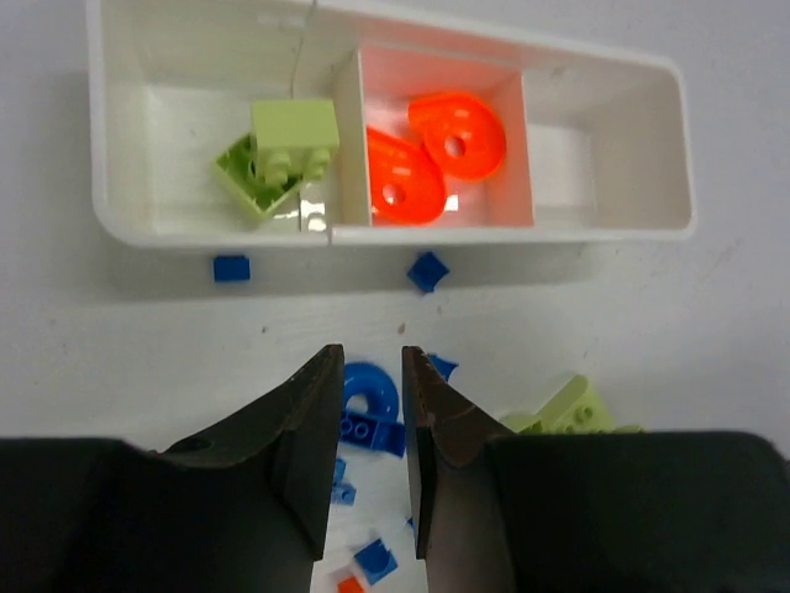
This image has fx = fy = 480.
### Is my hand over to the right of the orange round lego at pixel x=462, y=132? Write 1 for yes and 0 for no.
0

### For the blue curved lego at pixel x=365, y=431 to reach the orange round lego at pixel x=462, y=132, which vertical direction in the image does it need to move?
Up

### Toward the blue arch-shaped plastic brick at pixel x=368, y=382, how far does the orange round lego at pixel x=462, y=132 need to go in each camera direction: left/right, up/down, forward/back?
4.8 centimeters left, 12.6 centimeters down, 1.5 centimeters back

